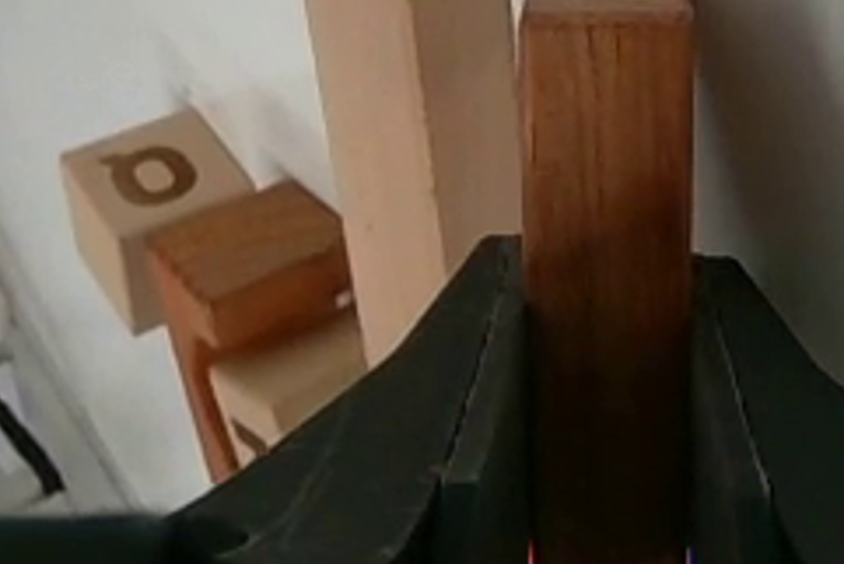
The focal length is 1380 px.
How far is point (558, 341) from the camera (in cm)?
12.3
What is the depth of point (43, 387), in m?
0.610
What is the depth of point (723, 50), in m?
0.138
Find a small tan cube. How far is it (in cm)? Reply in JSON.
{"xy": [134, 183], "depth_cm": 27.7}
